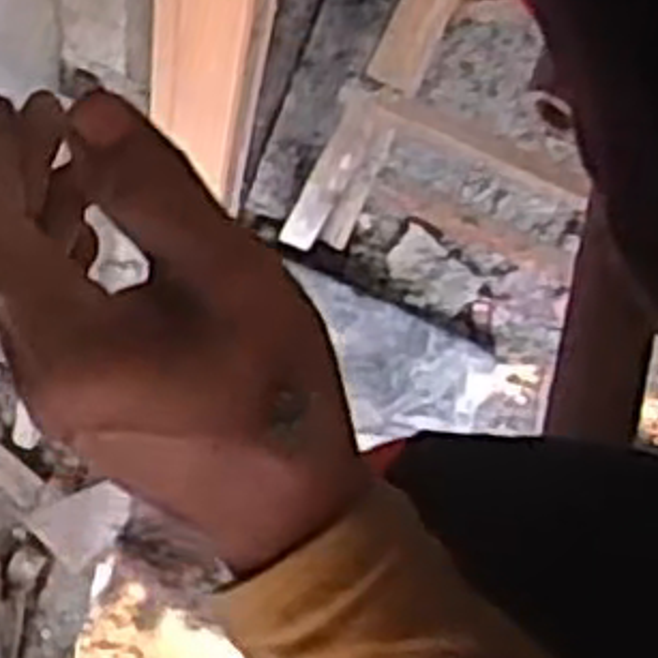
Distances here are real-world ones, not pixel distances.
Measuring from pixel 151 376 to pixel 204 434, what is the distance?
0.02 m

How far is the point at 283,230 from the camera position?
2.64 m

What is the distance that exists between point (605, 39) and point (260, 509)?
0.30 m

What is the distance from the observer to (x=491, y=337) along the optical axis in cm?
277.8

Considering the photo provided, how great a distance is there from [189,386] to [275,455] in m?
0.03

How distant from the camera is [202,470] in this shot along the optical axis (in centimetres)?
32.6

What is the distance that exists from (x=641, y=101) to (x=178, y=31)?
4.263 feet

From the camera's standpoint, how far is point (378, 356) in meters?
2.69

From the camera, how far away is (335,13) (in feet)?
9.47

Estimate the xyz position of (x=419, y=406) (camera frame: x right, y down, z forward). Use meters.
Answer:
(0.170, 0.146, 2.685)

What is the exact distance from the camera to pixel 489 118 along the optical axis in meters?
2.93

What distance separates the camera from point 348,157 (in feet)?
7.28

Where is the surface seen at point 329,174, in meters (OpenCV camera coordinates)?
(0.000, -0.255, 2.258)

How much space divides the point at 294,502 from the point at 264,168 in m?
2.48

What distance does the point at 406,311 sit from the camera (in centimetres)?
271.0

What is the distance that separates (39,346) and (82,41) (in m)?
1.56

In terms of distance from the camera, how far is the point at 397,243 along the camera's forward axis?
2.79 m

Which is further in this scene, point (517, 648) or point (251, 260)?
point (517, 648)

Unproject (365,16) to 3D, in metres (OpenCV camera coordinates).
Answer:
(0.079, -0.668, 2.903)

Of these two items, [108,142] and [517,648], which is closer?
[108,142]
